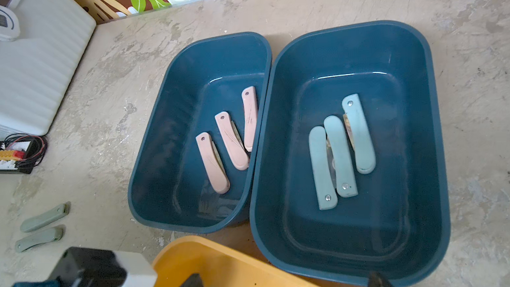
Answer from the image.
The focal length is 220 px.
Would a 0.11 m slot accommodate the blue tray near (384,231) widthwise?
[1] Yes
[2] No
2
Length of the blue tray near (384,231)?
[1] 0.246 m
[2] 0.387 m
[3] 0.610 m
[4] 0.156 m
1
